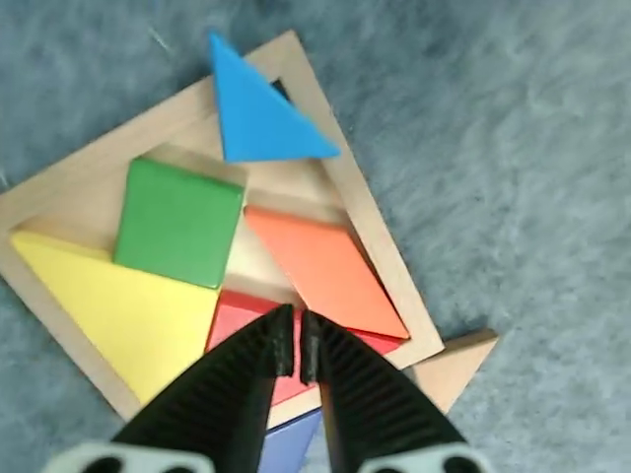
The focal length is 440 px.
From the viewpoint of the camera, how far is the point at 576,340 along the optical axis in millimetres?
179

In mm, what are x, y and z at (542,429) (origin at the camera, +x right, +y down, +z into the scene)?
(94, 83, 193)

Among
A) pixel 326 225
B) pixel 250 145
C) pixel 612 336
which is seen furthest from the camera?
pixel 612 336

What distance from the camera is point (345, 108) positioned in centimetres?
14.4

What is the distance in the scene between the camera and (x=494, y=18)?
0.451ft

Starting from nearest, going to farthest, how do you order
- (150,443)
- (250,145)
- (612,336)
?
(150,443)
(250,145)
(612,336)

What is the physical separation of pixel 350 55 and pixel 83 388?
15.7 cm

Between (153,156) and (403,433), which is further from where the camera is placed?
(153,156)

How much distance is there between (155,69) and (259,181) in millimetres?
46

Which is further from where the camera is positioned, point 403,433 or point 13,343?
point 13,343

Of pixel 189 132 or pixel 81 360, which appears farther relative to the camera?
pixel 81 360

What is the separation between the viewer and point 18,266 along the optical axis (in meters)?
0.145

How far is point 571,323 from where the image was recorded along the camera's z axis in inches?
6.94

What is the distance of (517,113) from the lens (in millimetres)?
148

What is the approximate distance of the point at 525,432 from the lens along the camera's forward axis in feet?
0.635

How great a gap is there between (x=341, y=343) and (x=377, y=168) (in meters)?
0.066

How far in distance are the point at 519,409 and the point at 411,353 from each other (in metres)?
0.062

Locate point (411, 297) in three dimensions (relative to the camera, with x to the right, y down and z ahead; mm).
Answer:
(30, 21, 159)

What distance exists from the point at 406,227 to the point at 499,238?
1.37 inches

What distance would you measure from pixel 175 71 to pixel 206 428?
0.105 metres

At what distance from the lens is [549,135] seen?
15.1 cm

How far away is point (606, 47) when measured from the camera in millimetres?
142

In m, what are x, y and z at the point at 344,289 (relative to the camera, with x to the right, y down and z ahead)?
(0.006, 0.018, 0.156)
